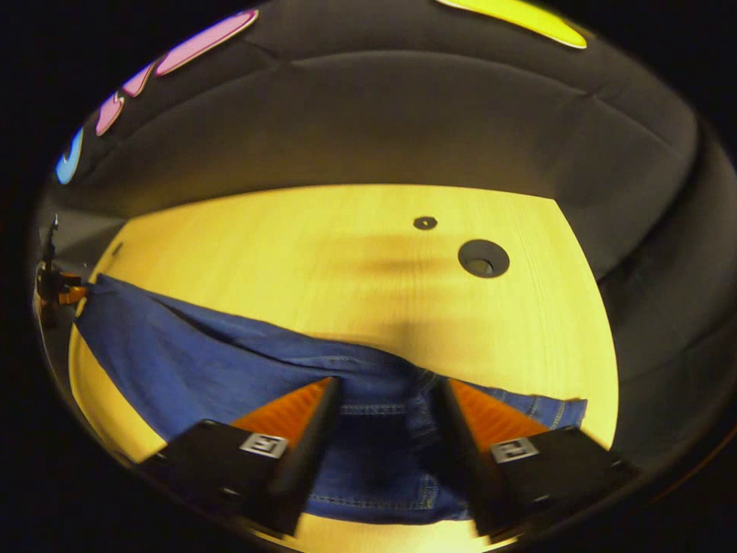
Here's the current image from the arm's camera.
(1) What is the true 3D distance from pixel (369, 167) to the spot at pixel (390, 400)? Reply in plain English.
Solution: Best guess: 30.9 cm.
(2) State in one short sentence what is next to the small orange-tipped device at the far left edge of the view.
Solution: The end of a blue denim garment is next to the orange-tipped device.
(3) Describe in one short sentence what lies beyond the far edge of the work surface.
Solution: A plain dark grey or black backdrop lies beyond the far edge, with bright coloured shapes above it.
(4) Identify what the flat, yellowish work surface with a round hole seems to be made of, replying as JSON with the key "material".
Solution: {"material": "wood"}
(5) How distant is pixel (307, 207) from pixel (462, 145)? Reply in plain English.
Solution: Looks like 22.5 cm.
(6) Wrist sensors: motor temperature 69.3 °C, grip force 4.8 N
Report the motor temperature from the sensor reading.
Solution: 69.3 °C
